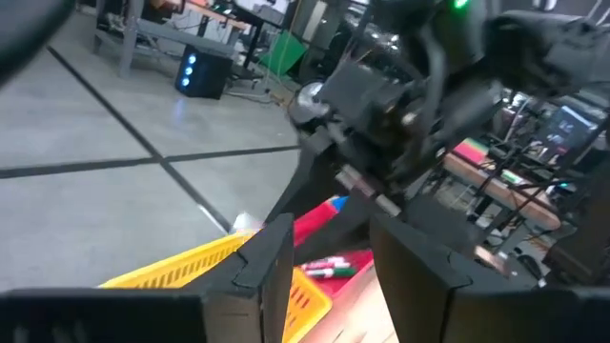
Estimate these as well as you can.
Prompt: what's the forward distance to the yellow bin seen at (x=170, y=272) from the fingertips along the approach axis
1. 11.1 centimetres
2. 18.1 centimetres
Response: 1.

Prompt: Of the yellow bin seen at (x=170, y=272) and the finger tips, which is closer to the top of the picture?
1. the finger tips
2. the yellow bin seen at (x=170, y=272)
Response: 1.

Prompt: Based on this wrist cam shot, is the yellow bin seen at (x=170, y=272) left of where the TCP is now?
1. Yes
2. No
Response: 1.

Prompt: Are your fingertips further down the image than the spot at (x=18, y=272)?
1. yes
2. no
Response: 2.

